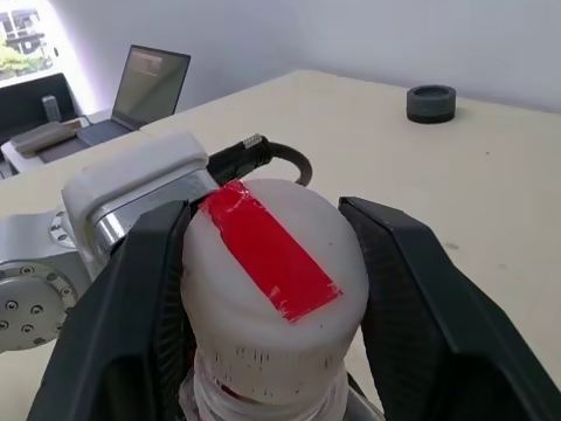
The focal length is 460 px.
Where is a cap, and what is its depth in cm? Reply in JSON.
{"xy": [270, 263], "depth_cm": 8.0}
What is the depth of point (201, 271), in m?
0.082
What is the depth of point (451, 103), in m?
0.632
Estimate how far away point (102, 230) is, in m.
0.139
